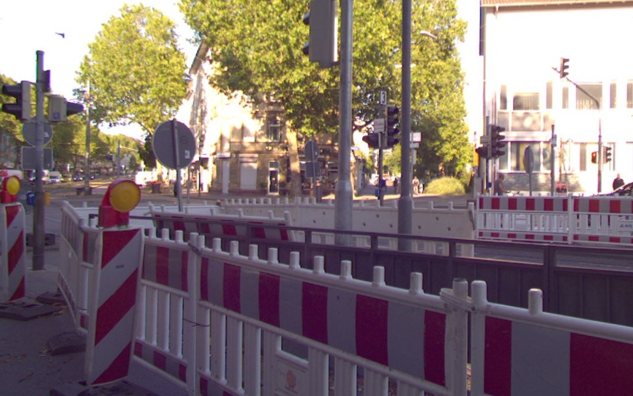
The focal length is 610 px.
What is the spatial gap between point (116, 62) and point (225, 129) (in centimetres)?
1356

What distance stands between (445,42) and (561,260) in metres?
38.4

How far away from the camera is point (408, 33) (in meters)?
4.79

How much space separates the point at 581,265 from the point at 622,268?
77 cm

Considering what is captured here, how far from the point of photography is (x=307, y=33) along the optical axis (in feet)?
17.1

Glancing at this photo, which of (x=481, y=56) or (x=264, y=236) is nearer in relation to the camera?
(x=264, y=236)

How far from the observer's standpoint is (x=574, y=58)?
1429 inches

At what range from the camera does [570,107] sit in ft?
119

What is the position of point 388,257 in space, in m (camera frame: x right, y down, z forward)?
(0.79, 0.62, 6.56)

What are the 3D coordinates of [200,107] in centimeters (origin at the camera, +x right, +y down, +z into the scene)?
(-1408, -1066, 7478)

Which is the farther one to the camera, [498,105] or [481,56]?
[481,56]

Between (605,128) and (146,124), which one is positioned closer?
(605,128)

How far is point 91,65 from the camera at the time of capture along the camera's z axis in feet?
213

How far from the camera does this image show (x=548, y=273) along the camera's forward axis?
9.63 metres

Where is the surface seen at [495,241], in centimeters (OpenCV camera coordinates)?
(122, 29, 409)

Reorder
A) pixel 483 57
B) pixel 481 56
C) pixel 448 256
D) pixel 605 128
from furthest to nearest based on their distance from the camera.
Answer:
pixel 481 56 → pixel 483 57 → pixel 605 128 → pixel 448 256

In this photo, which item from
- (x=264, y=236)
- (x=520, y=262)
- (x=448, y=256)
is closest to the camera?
(x=264, y=236)

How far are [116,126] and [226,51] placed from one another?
29.2 m

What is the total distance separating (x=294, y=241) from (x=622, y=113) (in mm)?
35987

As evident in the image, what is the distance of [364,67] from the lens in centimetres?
3708

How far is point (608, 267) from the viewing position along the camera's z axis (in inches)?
414

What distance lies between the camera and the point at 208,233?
619cm

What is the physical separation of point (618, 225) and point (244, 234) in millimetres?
10138
